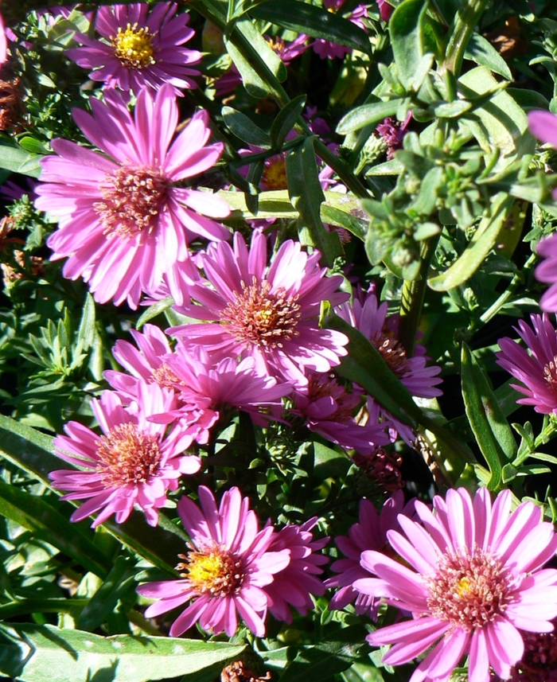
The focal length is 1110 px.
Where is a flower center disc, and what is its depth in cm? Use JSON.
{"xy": [469, 590], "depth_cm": 17.1}
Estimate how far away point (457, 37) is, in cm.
18.0
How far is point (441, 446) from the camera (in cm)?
20.8
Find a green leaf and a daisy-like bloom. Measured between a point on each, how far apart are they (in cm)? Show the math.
Green leaf: at (486, 418), depth ≈ 19.4 cm
Daisy-like bloom: at (129, 195), depth ≈ 17.8 cm
Gap in the image plane ≈ 7.1 cm
Depth gap = 19.4 - 17.8 = 1.6 cm
Distance = sqrt(gap in the image plane^2 + depth gap^2) = sqrt(7.1^2 + 1.6^2) = 7.3 cm
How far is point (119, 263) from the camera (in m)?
0.18
